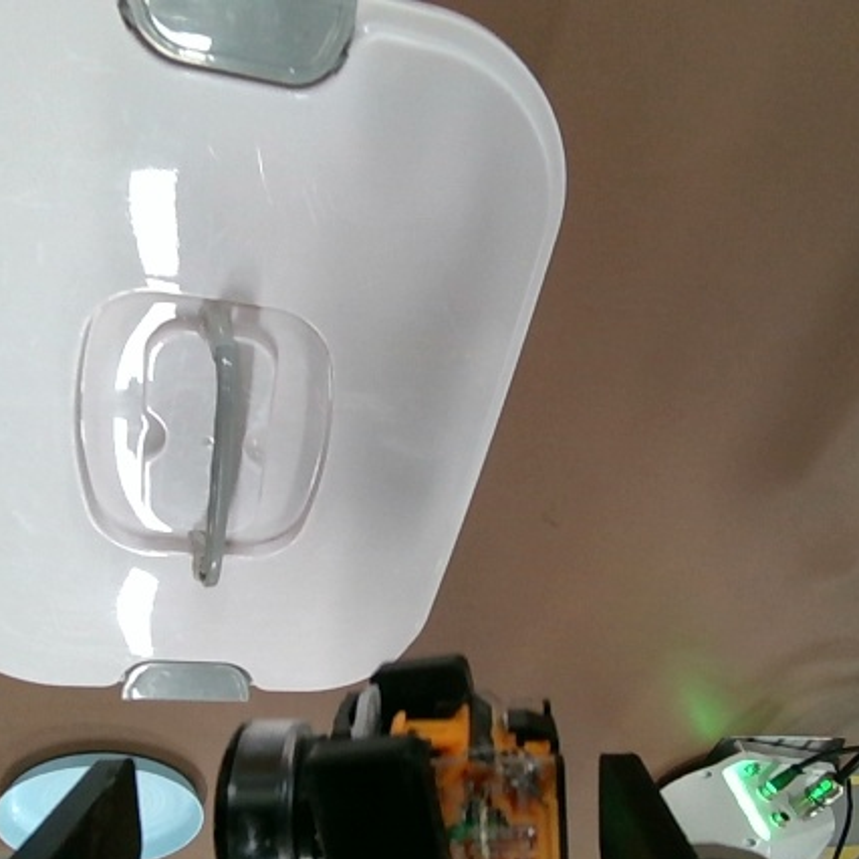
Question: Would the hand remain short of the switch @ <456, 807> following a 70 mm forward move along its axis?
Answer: No.

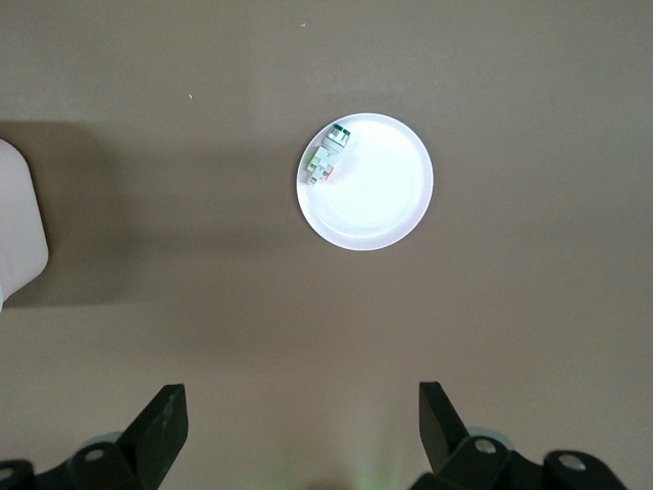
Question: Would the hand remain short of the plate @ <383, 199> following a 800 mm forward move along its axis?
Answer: No.

